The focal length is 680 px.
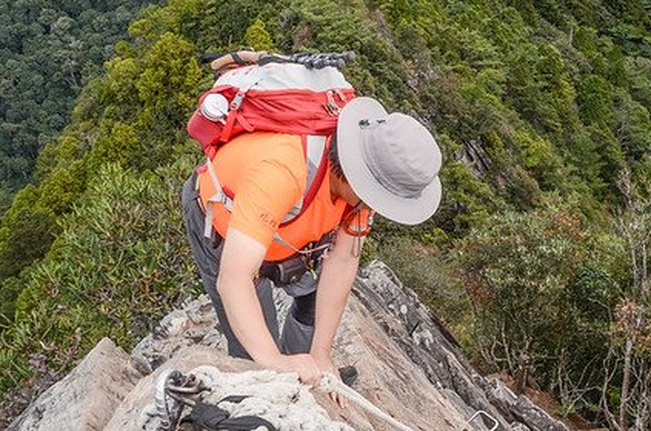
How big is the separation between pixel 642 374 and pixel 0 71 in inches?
2794

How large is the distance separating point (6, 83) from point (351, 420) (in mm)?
70944

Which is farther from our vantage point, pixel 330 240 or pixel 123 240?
pixel 123 240

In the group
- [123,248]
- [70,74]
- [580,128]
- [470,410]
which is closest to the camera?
[470,410]

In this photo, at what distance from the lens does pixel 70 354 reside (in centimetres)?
1024

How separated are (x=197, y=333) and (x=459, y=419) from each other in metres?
2.30

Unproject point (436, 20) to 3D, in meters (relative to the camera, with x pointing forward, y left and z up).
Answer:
(34.83, -5.70, 9.96)

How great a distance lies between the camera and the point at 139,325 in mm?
10943

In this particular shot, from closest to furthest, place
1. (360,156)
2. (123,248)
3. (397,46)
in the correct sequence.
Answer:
(360,156)
(123,248)
(397,46)

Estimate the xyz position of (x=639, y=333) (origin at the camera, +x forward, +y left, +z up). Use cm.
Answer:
(925, -436, -164)

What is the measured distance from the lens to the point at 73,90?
6621cm

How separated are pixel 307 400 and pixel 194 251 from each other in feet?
4.85

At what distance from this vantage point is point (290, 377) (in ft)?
10.8

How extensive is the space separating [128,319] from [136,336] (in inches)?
16.9

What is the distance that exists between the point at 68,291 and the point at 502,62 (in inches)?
1139

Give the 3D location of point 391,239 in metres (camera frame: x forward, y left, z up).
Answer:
(17.37, -1.71, -0.62)

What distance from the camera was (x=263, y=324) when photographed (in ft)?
10.3

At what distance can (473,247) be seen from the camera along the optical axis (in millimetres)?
11503

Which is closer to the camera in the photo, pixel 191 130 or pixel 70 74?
pixel 191 130

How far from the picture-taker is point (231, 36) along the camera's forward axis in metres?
26.7

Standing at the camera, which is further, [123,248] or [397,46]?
[397,46]

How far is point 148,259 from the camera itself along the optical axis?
11396 mm

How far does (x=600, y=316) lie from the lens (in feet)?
35.4
